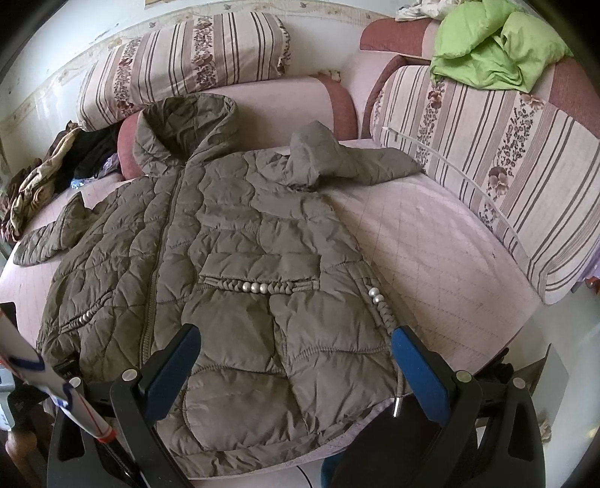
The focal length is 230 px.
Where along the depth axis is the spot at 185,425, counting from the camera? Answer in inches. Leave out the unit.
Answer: 5.3
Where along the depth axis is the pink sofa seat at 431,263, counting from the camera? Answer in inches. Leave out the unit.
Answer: 12.0
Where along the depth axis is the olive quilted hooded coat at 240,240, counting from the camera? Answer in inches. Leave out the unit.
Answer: 11.7
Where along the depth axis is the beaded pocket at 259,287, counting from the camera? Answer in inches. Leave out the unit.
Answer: 9.6
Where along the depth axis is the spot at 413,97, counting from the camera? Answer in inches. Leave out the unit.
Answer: 18.4
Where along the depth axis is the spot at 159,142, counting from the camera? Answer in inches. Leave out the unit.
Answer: 17.8
